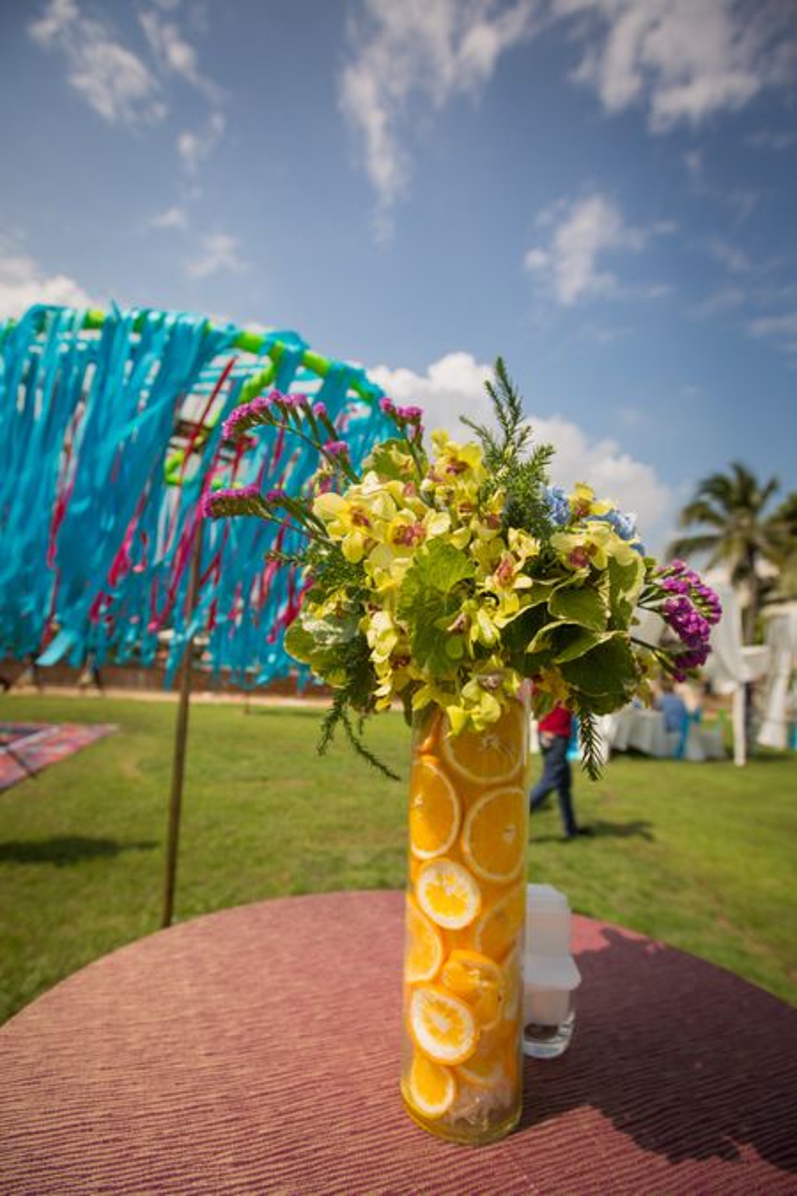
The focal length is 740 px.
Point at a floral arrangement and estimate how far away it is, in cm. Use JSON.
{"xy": [468, 573], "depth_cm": 59.8}
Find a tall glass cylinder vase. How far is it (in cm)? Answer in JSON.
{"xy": [466, 925], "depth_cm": 64.1}
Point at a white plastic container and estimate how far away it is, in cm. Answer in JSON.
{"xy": [548, 973], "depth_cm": 74.9}
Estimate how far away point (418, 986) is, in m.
0.658
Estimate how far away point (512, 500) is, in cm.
64.2
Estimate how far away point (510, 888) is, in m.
0.654
